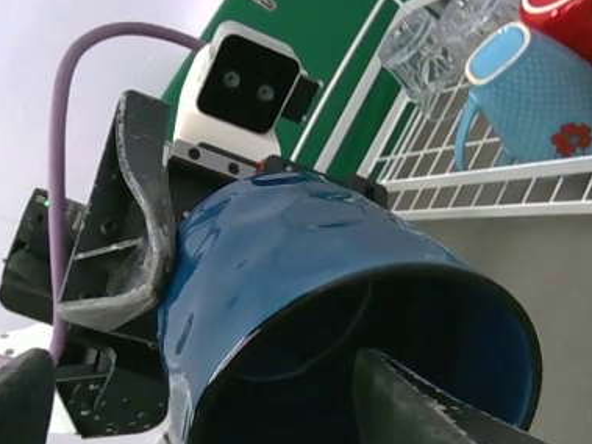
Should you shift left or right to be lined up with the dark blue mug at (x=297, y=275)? right
